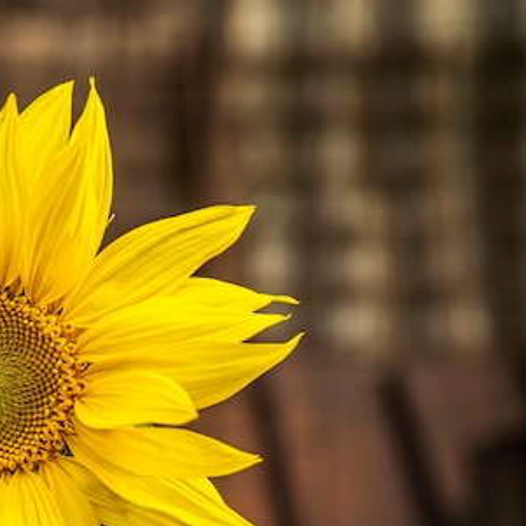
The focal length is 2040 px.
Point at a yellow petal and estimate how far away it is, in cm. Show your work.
Position in the image: (69, 208)
Edges: (44, 301), (95, 88)
Apparent size = √((95 - 44)² + (301 - 88)²) = 219 px
Real size ≈ 5.4 cm
Depth = focal length × real size / apparent size = 2040 × 5.4 / 219 = 50.3 cm
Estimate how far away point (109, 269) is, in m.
0.51
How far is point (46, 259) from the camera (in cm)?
51.6
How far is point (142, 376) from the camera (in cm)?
49.1
